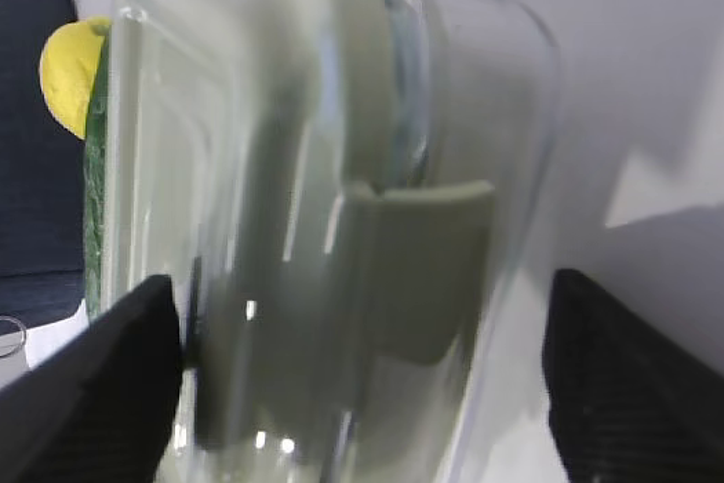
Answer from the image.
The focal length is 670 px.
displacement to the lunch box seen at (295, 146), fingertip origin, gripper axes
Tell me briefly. That's 0.01 meters left, 0.04 meters up and 0.02 meters back.
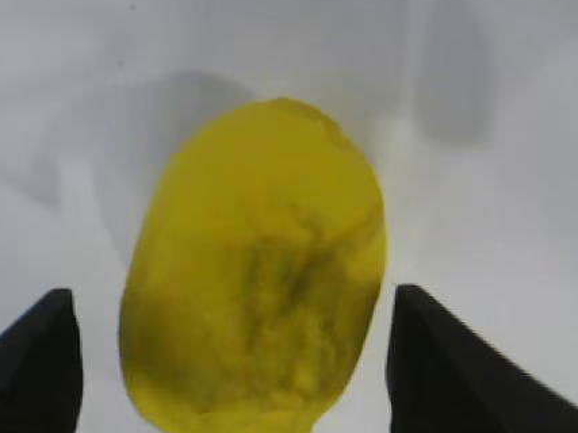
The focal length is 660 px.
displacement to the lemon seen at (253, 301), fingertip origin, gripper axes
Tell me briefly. That's 0.00 meters right, 0.01 meters up and 0.01 meters back.
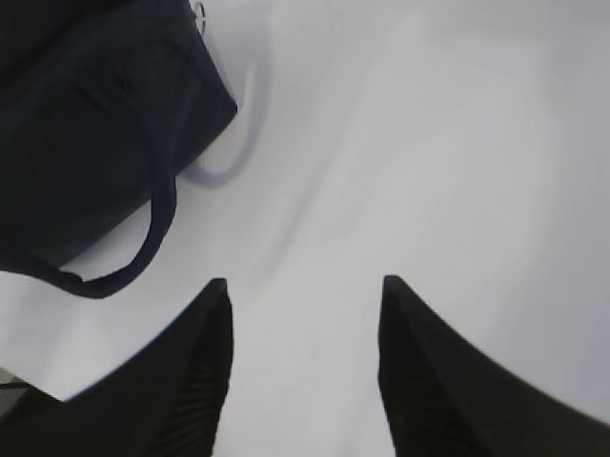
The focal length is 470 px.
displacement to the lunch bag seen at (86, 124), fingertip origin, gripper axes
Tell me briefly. That's 0.12 meters left, 0.01 meters up and 0.17 meters forward.
